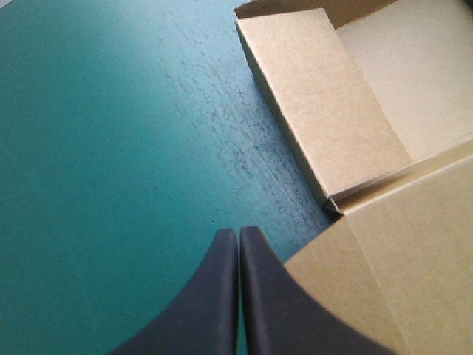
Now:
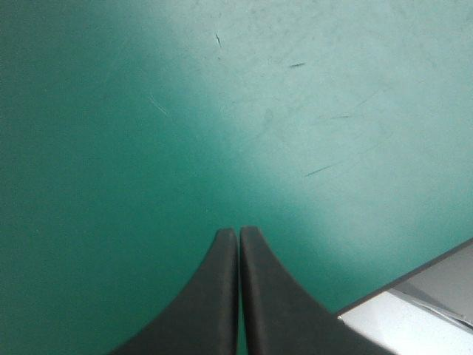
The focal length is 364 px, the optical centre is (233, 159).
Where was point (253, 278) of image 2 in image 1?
on the gripper
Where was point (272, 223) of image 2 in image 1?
out of view
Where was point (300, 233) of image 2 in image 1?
out of view
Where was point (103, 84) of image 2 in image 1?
out of view
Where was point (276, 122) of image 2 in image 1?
out of view
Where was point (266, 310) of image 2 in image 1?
on the gripper
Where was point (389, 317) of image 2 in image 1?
out of view
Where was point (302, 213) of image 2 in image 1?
out of view
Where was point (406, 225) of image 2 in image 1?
out of view
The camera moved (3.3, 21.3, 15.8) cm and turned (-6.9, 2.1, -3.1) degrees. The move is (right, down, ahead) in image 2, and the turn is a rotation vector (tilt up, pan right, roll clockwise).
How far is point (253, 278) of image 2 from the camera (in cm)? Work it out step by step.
In image 1: it moves with the camera, so can't triangulate
Estimated depth ≈ 8.5 cm
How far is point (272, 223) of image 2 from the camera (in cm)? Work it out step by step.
In image 1: out of view, so can't triangulate
Estimated depth ≈ 20.6 cm
